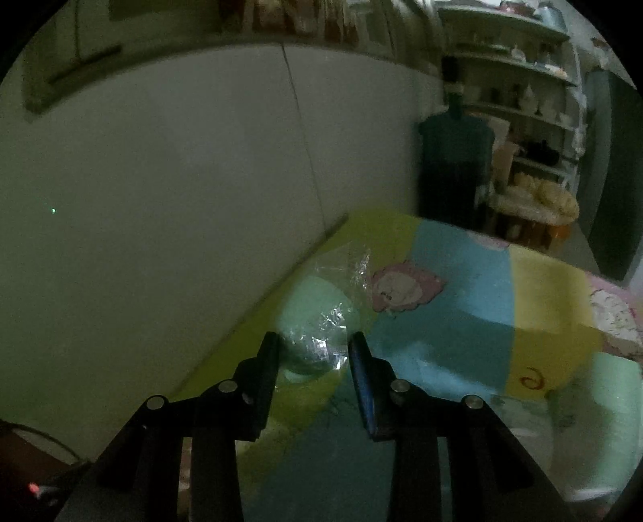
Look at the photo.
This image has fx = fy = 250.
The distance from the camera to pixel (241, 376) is 8.5 cm.
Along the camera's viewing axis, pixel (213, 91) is 15.3 cm out.
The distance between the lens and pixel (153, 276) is 16.4 cm.
